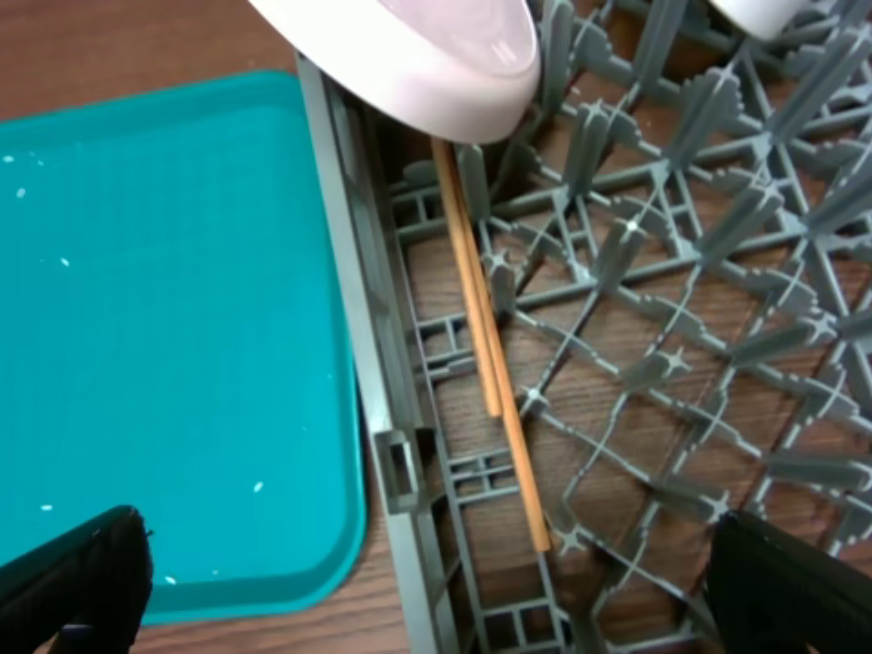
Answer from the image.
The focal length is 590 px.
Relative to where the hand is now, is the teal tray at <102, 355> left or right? left
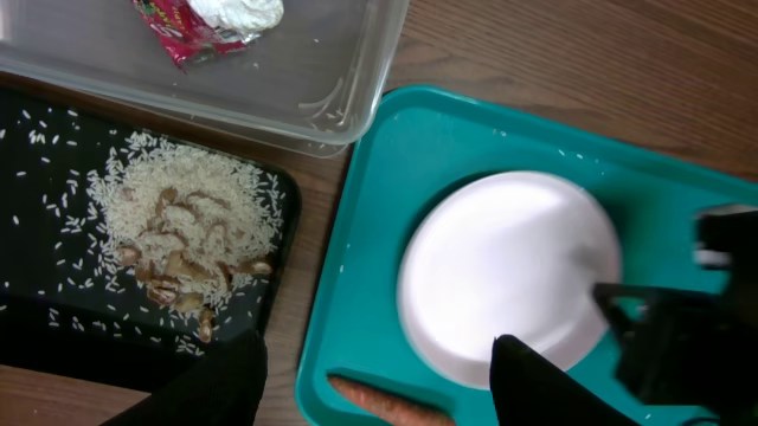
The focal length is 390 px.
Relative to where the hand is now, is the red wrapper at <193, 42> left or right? left
